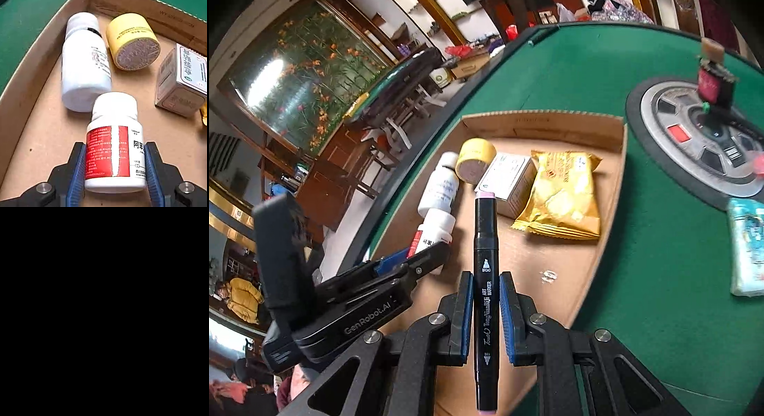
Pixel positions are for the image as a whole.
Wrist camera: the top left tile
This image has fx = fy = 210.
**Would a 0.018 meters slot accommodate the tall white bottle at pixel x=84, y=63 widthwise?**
No

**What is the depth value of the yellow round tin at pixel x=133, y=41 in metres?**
0.15 meters

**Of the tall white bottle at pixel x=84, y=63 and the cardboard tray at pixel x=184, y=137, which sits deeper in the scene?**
The cardboard tray

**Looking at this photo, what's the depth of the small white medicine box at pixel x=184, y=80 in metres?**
0.14 meters

